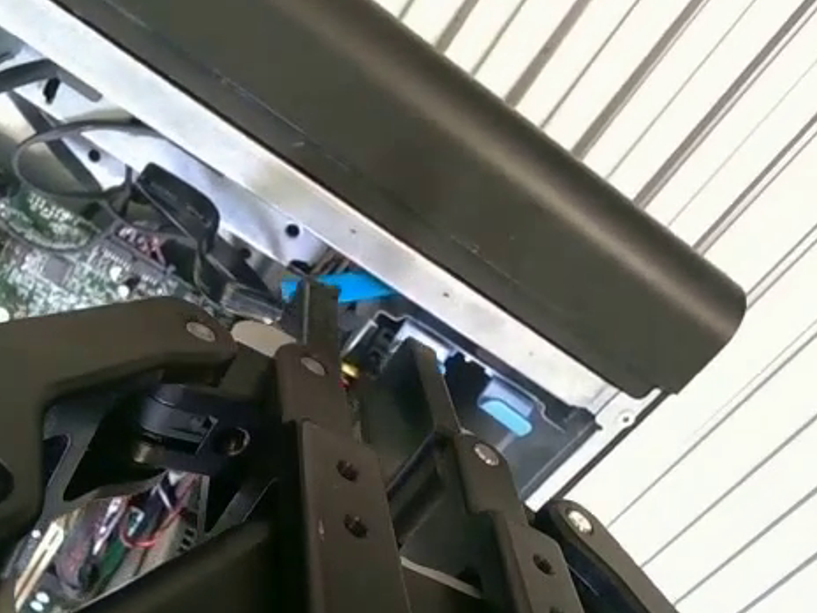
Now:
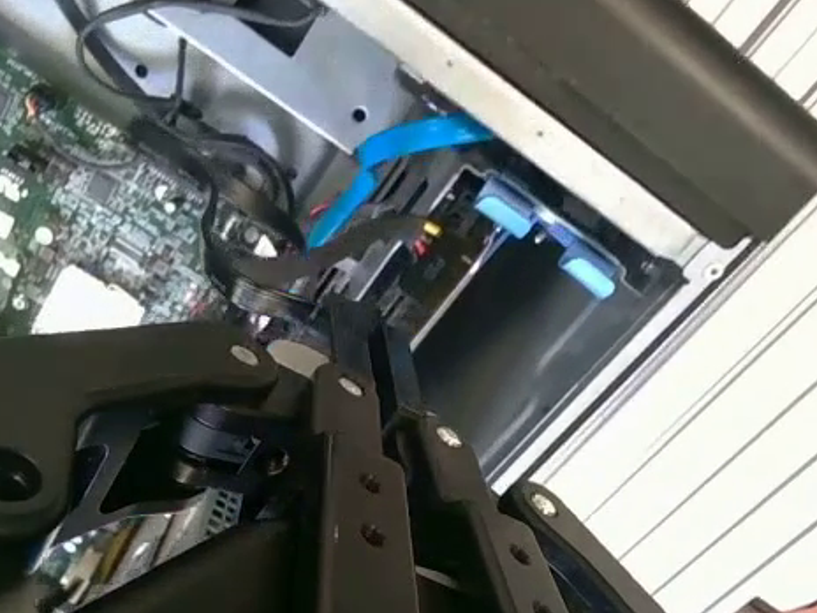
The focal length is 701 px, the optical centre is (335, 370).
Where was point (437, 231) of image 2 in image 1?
[355, 372]
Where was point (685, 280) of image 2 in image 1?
[598, 426]
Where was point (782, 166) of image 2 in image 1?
[684, 319]
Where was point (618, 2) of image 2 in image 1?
[518, 173]
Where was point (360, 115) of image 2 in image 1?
[293, 230]
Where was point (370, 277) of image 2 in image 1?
hidden
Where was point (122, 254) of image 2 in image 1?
hidden
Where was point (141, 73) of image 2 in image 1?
[94, 157]
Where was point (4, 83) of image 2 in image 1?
out of view
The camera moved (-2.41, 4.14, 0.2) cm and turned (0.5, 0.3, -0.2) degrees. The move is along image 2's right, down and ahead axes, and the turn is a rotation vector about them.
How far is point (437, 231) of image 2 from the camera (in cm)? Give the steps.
In image 1: (355, 372)
Lens distortion: small
Corrected for the turn = (355, 372) rotated by (-0.5, -0.3, 0.2) degrees = (351, 378)
Disparity in y = 378 - 231 = 147 px
Pixels from centre = 378 - 370 = 8 px
Depth = (focal length * move down - pixels from centre * move ahead) / disparity = (701 * 4.14 - 8 * 0.2) / 147 = (2902.14 - 1.6) / 147 = 2900.54 / 147 = 19.7 cm
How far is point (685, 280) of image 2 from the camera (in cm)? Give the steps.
In image 1: (598, 426)
Lens distortion: small
Corrected for the turn = (598, 426) rotated by (-0.5, -0.3, 0.2) degrees = (594, 433)
Disparity in y = 433 - 280 = 153 px
Pixels from centre = 433 - 370 = 63 px
Depth = (focal length * move down - pixels from centre * move ahead) / disparity = (701 * 4.14 - 63 * 0.2) / 153 = (2902.14 - 12.6) / 153 = 2889.54 / 153 = 18.9 cm
